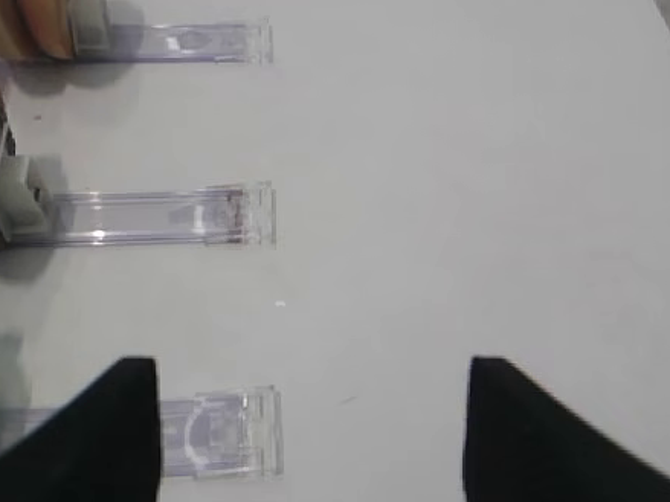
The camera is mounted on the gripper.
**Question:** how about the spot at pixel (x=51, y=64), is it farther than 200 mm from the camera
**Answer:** Yes.

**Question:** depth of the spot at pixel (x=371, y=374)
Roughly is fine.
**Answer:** I'd estimate 354 mm.

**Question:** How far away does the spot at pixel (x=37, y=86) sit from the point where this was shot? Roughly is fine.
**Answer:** Looks like 462 mm.

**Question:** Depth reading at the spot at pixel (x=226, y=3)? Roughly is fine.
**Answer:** Close to 523 mm.

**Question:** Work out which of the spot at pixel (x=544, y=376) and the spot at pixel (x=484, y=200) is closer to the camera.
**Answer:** The spot at pixel (x=544, y=376) is closer.

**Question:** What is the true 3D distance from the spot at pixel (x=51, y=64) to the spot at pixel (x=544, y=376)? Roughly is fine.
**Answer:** About 352 mm, straight-line.

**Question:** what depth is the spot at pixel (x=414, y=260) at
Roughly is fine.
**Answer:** That's 397 mm.

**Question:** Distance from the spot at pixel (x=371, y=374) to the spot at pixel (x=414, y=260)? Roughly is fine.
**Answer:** 73 mm

